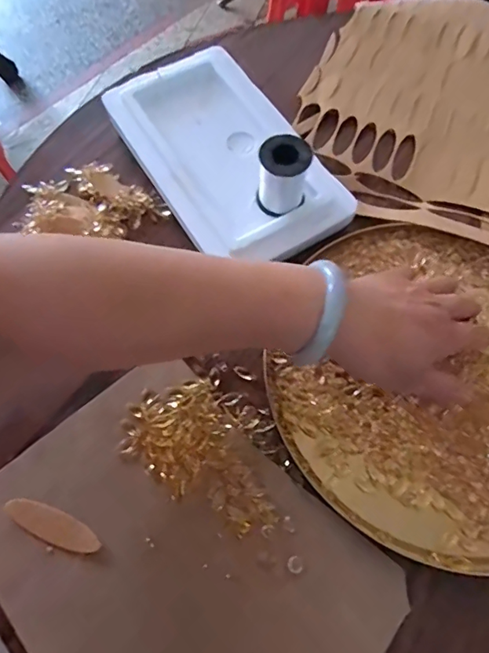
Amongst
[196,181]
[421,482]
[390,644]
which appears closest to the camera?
[390,644]

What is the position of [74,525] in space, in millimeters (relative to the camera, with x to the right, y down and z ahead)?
(-116, 136, 314)

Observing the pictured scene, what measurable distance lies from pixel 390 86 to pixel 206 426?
442 mm

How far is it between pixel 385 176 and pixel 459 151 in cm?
9.6

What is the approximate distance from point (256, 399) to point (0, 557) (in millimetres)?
203

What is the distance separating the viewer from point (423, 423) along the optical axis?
1.135ft

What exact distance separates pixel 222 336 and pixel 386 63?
0.44m

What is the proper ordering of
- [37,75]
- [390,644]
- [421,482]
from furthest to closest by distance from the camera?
[37,75]
[421,482]
[390,644]

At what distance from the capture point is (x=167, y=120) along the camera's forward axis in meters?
0.46

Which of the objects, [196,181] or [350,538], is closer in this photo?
[350,538]

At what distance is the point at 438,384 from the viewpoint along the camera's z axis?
346mm

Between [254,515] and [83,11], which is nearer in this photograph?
[254,515]

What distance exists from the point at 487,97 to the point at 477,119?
40mm

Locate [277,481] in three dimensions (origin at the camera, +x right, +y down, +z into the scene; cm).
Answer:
(2.4, 11.1, 32.8)

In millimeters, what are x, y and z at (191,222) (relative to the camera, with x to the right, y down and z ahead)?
(-46, -90, 400)

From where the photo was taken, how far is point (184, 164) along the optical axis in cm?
43.4

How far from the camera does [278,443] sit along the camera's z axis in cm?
34.1

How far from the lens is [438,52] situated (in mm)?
554

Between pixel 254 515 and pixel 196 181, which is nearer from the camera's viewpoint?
pixel 254 515

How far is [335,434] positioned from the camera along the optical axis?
342mm

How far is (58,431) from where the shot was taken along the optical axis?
0.35 meters

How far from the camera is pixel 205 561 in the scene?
0.996 ft

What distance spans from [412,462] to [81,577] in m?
0.24
